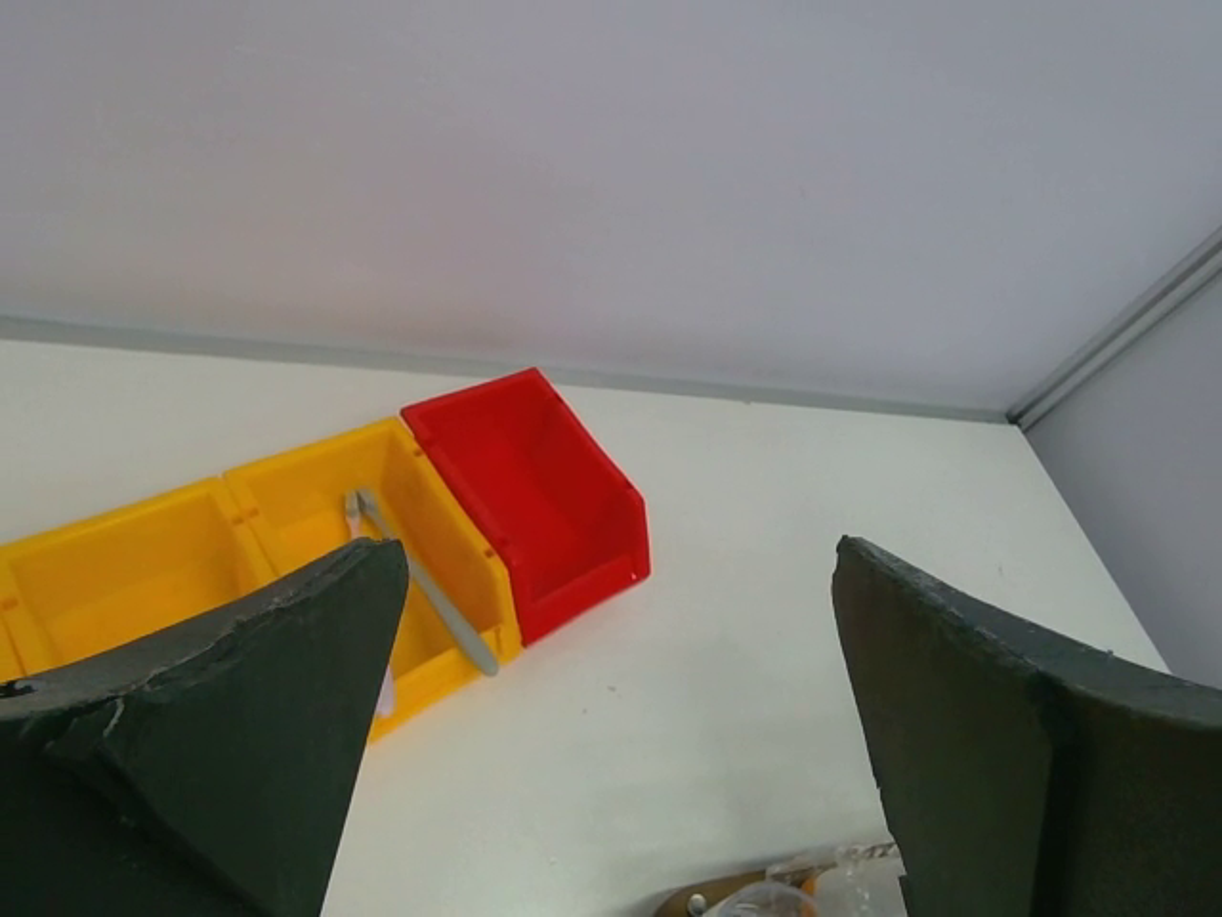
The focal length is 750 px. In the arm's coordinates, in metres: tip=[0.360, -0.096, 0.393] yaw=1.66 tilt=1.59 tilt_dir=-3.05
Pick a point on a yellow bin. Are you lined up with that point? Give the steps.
Yellow bin: at (291, 495)
Going straight down, the gripper lands at: (385, 908)
Offset right in the image ≈ -0.112 m
Offset up in the image ≈ 0.219 m
Image right, in the arm's axes = (cos(yaw), sin(yaw)) = (cos(1.66), sin(1.66)) = (-0.089, 0.996)
Image up, in the arm's axes = (-sin(yaw), cos(yaw)) = (-0.996, -0.089)
Move = offset right · image right + offset up · image up = -0.112 · (-0.089, 0.996) + 0.219 · (-0.996, -0.089) = (-0.208, -0.131) m
Target = tip + move = (0.360, -0.096) + (-0.208, -0.131) = (0.152, -0.227) m
Distance to move = √((-0.208)² + (-0.131)²) = 0.246 m
Lined up (within 0.02 m)? 0.246 ≥ 0.02, so no
